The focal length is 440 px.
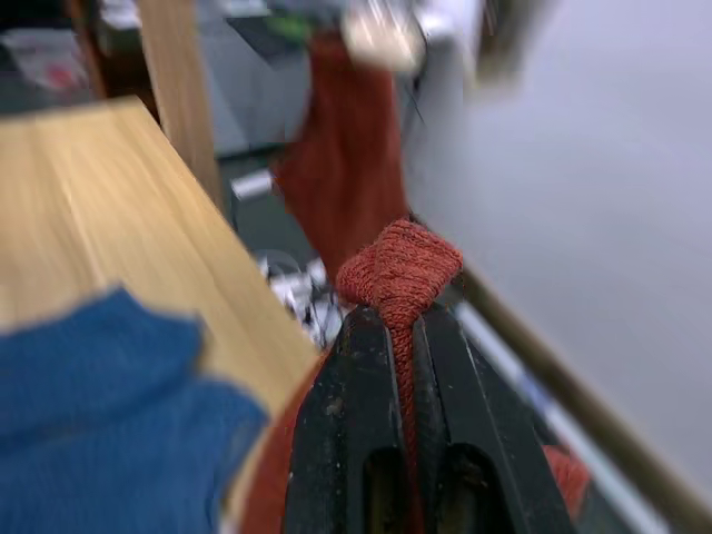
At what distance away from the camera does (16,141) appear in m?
0.431

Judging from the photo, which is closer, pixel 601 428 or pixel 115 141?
pixel 115 141

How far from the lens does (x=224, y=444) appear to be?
232 millimetres

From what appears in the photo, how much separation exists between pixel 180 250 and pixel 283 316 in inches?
4.06

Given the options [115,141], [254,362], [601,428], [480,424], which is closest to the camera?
[480,424]

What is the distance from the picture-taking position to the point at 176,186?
390mm

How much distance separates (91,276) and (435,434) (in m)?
0.317

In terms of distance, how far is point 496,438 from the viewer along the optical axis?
0.060 m

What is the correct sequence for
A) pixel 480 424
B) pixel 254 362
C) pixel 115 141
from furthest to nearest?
pixel 115 141 > pixel 254 362 > pixel 480 424

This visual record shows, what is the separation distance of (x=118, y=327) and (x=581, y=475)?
280mm

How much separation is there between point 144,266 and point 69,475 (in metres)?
0.149

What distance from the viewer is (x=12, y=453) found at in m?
0.217

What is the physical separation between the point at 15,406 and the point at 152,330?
80 mm

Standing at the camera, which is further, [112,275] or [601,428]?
[601,428]

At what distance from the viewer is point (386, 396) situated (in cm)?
6.5

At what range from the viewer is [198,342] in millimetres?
277

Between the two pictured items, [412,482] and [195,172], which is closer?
[412,482]

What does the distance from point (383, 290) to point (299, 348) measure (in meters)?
0.206

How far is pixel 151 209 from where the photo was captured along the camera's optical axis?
365 mm

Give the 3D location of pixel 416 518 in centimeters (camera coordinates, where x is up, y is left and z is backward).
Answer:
(-3.7, -0.9, -6.1)

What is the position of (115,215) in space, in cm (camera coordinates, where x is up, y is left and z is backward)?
(3.9, 19.9, -35.7)

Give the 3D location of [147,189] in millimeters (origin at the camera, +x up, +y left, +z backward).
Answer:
(65, 185, -384)

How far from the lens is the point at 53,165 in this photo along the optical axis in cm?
40.2
